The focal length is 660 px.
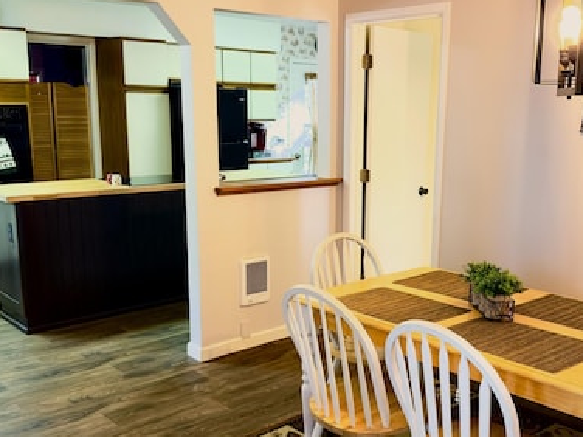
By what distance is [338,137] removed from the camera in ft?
14.5

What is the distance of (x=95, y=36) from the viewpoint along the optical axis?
6799 mm

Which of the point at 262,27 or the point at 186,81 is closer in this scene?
the point at 186,81

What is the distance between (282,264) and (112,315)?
4.57 feet

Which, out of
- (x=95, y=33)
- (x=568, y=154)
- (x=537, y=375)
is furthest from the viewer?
(x=95, y=33)

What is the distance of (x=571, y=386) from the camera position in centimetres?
182

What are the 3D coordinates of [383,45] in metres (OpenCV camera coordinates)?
(0.62, -1.15, 4.41)

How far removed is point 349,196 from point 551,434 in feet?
6.63

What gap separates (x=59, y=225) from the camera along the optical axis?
4.54 metres

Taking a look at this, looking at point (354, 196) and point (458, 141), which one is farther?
point (354, 196)

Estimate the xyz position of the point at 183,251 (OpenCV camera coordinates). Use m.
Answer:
(-0.83, 0.26, 5.20)

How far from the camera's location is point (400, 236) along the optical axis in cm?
471

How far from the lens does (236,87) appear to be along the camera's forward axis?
24.6ft

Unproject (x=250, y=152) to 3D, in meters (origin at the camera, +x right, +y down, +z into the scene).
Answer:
(-0.46, -0.74, 7.60)

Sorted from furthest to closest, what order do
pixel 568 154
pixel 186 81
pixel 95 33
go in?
pixel 95 33
pixel 186 81
pixel 568 154

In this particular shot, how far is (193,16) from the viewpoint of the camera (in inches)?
148

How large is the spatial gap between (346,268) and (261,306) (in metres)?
0.69

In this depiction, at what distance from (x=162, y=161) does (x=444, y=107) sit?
4091mm

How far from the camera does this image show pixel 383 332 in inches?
95.2

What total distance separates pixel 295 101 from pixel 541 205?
17.3ft

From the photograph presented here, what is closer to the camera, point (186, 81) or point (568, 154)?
point (568, 154)

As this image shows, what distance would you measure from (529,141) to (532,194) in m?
0.27

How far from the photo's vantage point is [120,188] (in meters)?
4.77
